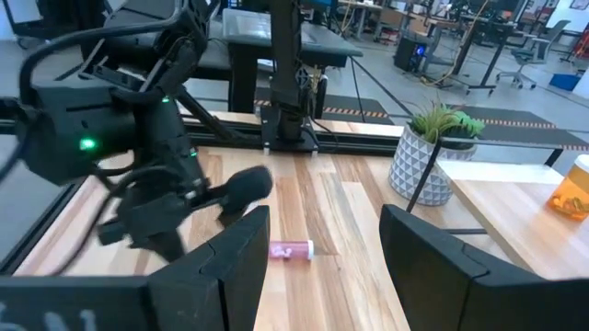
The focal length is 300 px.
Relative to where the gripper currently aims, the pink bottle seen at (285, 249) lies 32 mm to the left and 205 mm down.
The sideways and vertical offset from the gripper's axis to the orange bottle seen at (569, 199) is 303 mm to the right and 103 mm down.
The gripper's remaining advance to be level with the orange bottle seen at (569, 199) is 216 mm.
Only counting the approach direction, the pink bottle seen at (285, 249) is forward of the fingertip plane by 260 mm.
